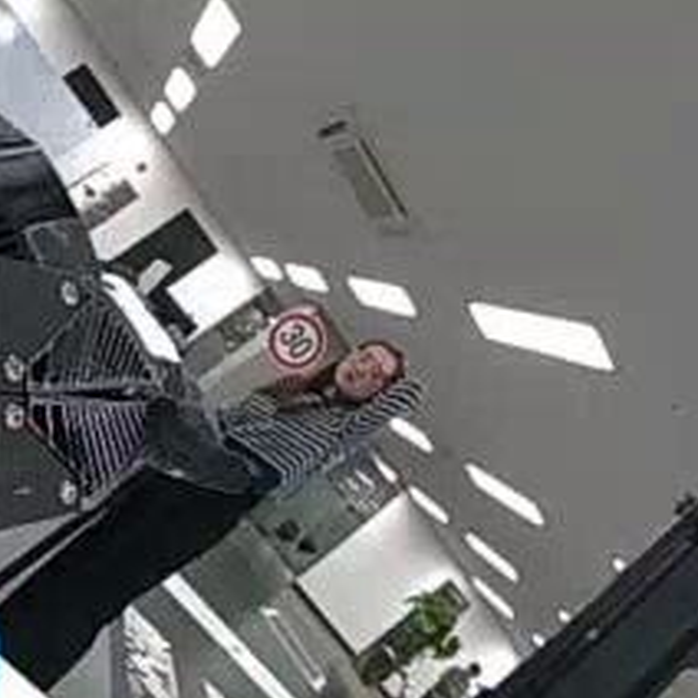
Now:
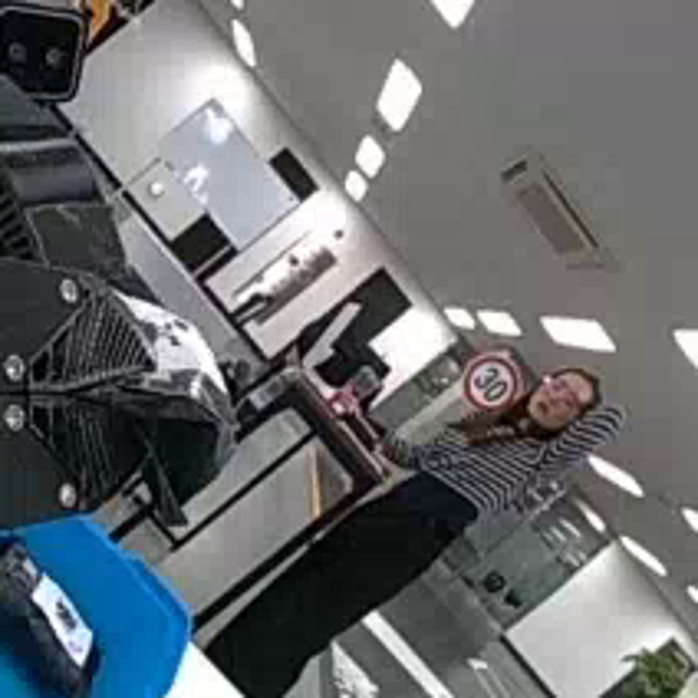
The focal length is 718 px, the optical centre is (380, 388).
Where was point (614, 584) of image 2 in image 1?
[400, 530]
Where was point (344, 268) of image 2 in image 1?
[146, 205]
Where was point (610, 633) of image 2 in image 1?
[395, 577]
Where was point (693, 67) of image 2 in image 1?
[505, 59]
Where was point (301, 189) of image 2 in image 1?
[100, 113]
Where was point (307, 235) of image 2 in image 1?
[106, 165]
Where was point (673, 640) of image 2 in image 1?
[450, 581]
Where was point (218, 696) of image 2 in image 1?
out of view
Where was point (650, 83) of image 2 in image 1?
[466, 66]
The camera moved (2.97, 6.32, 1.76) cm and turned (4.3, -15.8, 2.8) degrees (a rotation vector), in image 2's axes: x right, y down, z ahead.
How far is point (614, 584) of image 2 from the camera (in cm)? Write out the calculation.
Same point in image 1: (400, 530)
Lens distortion: small
Corrected for the turn = (400, 530) rotated by (-4.3, 15.8, -2.8) degrees = (616, 589)
Disparity in y = 589 − 584 = 5 px, too small to triangulate
Depth ≈ 578.6 cm
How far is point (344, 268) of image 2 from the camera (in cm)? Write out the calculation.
Same point in image 1: (146, 205)
Lens distortion: small
Corrected for the turn = (146, 205) rotated by (-4.3, 15.8, -2.8) degrees = (347, 275)
Disparity in y = 275 − 268 = 7 px, too small to triangulate
Depth ≈ 585.1 cm
